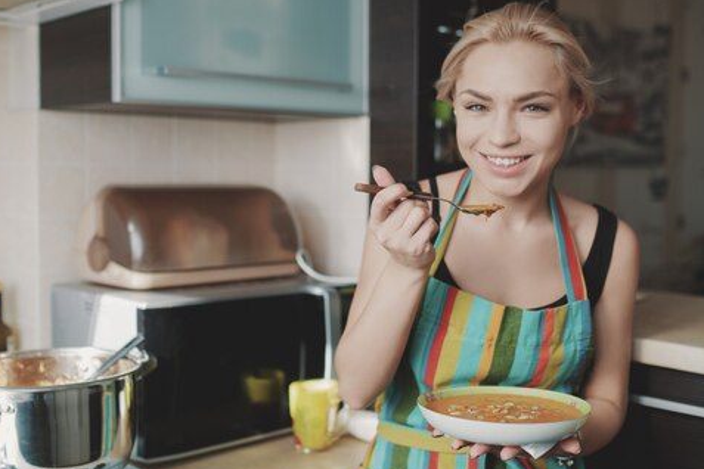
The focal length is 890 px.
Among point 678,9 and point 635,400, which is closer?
point 635,400

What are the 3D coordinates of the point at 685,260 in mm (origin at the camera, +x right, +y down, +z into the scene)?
(1613, 125, 4332)

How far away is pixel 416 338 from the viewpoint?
136cm

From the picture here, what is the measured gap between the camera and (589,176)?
341cm

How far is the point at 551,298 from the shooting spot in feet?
4.59

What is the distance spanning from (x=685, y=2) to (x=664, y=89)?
0.49m

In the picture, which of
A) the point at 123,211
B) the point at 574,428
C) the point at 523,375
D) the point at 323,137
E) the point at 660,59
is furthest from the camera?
the point at 660,59

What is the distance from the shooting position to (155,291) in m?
1.74

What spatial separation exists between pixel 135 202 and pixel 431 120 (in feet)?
2.15

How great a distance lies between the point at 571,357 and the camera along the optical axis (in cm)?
138

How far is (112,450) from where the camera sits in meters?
1.35

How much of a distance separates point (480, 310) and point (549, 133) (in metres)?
0.28

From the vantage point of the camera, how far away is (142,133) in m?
1.99

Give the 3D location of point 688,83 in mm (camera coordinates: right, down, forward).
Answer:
(1604, -722, 4266)

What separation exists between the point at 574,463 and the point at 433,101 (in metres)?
0.83

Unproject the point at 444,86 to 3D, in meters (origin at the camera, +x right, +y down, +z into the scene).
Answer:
(0.14, -0.23, 1.38)

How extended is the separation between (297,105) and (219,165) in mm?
380

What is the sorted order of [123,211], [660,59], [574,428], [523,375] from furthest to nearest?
1. [660,59]
2. [123,211]
3. [523,375]
4. [574,428]

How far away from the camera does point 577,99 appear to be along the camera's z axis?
1.34 meters

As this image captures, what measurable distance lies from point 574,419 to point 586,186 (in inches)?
93.7

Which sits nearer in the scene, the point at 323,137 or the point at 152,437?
the point at 152,437

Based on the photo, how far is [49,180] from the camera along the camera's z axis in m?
1.83
